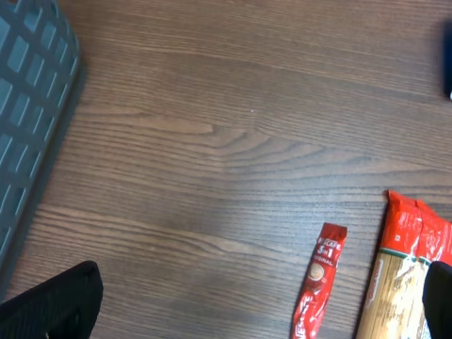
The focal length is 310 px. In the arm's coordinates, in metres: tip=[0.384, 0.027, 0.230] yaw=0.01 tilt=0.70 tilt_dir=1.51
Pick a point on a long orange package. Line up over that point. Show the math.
Long orange package: at (423, 239)
Going straight down, the gripper lands at: (242, 256)
Gap right in the picture ≈ 0.183 m
Gap up in the picture ≈ 0.018 m
Picture right, in the arm's axes = (cos(yaw), sin(yaw)) = (cos(0.01), sin(0.01)) = (1.000, 0.010)
Picture up, in the arm's axes = (-sin(yaw), cos(yaw)) = (-0.010, 1.000)
Move = gap right * picture right + gap up * picture up = 0.183 * (1.000, 0.010) + 0.018 * (-0.010, 1.000) = (0.183, 0.020) m
New position = tip + move = (0.384, 0.027) + (0.183, 0.020) = (0.567, 0.047) m
Length of the move = sqrt(0.183^2 + 0.020^2) = 0.184 m
Lined up to begin with (within 0.02 m)? 0.184 >= 0.02, so no
